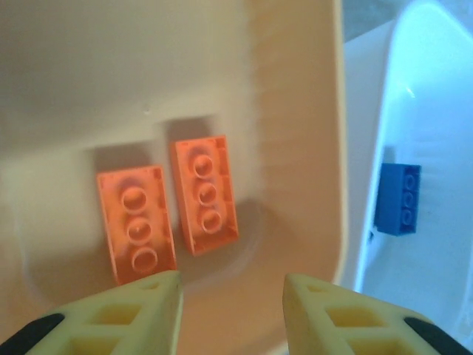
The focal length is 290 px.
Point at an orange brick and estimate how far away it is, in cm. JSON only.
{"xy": [131, 194], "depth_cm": 14.6}
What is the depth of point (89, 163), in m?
0.143
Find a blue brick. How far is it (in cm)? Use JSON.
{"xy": [400, 179], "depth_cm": 25.6}
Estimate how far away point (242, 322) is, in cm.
15.6
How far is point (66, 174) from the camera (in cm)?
13.8
